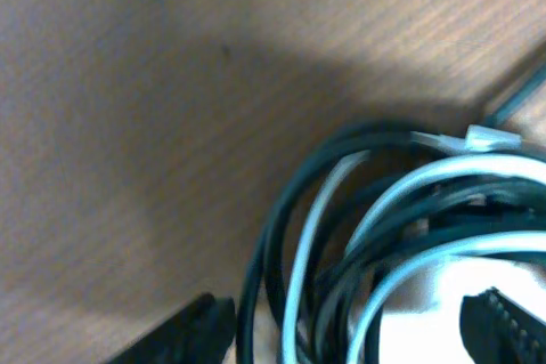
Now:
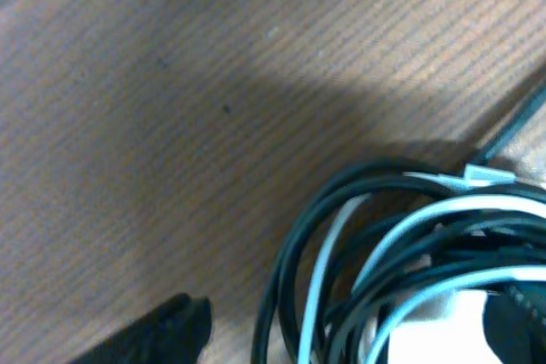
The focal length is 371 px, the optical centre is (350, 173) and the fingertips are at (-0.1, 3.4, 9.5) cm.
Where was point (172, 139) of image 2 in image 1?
[165, 78]
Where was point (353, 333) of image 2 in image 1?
[343, 302]
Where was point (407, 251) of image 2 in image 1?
[404, 213]
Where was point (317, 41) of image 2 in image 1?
out of view
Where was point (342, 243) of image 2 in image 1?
[338, 201]
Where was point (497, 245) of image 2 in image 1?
[499, 210]
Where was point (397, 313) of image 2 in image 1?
[389, 280]
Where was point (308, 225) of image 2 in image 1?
[299, 183]
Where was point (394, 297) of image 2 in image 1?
[387, 262]
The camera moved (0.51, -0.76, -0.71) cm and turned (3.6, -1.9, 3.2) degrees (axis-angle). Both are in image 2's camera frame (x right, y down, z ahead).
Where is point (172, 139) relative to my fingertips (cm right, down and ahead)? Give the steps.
Same point in image 1: (165, 78)
Lens distortion: small
With the camera's turn undone = (165, 78) rotated by (-3.6, 1.9, -3.2) degrees = (178, 114)
Parallax in y = 114 - 139 = -25 px
Pixels from centre = 114 - 173 = -59 px
Depth = (focal length * move down - pixels from centre * move ahead) / parallax = (371 * (-0.76) - (-59) * (-0.71)) / (-25) = (-281.96 - 41.89) / (-25) = -323.85 / (-25) = 13.0 cm
Right of the camera = (x - centre x) * depth / focal length = (172 - 350) * 13.0 / 371 = -6.2 cm
Down from the camera = (y - centre y) * depth / focal length = (139 - 173) * 13.0 / 371 = -1.2 cm
From the fingertips = (right, down, depth) - fingertips = (-6.2, -1.2, 13.0) - (-0.1, 3.4, 9.5) = (-6.1, -4.6, 3.5) cm
Between the fingers? no
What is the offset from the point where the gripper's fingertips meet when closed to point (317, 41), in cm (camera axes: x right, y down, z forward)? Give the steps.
Same point in image 1: out of view, so can't triangulate
Depth ≈ 12.4 cm
Right of the camera = (x - centre x) * depth / focal length = (317 - 350) * 12.4 / 371 = -1.1 cm
Down from the camera = (y - centre y) * depth / focal length = (41 - 173) * 12.4 / 371 = -4.4 cm
From the fingertips = (right, down, depth) - fingertips = (-1.1, -4.4, 12.4) - (-0.1, 3.4, 9.5) = (-1.0, -7.8, 2.9) cm
Between the fingers? no
